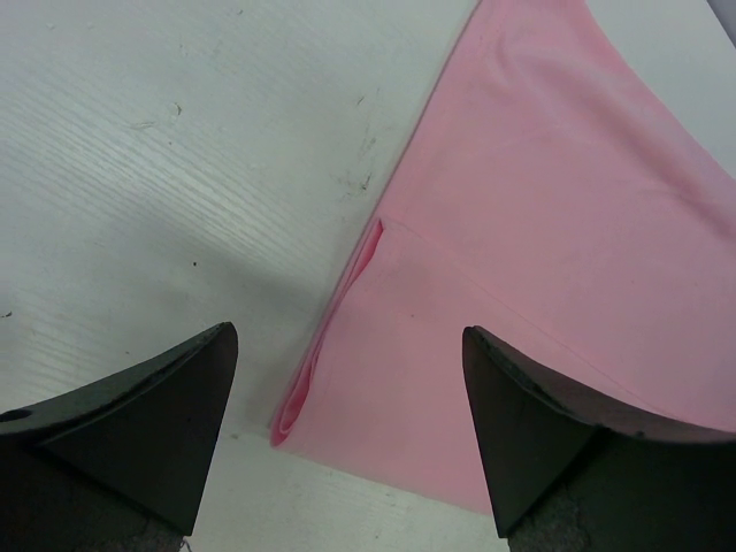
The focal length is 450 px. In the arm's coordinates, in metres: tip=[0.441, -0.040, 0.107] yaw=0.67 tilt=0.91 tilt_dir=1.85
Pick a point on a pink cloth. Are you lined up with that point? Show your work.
Pink cloth: at (553, 213)
Going straight down, the gripper lands at: (279, 303)
Offset right in the image ≈ 0.186 m
Offset up in the image ≈ 0.053 m
Image right, in the arm's axes = (cos(yaw), sin(yaw)) = (cos(0.67), sin(0.67)) = (0.784, 0.621)
Image up, in the arm's axes = (-sin(yaw), cos(yaw)) = (-0.621, 0.784)
Move = offset right * image right + offset up * image up = 0.186 * (0.784, 0.621) + 0.053 * (-0.621, 0.784) = (0.113, 0.157) m
Target = tip + move = (0.441, -0.040) + (0.113, 0.157) = (0.554, 0.117) m
Length of the move = sqrt(0.113^2 + 0.157^2) = 0.193 m
Lined up (within 0.02 m)? 0.193 >= 0.02, so no
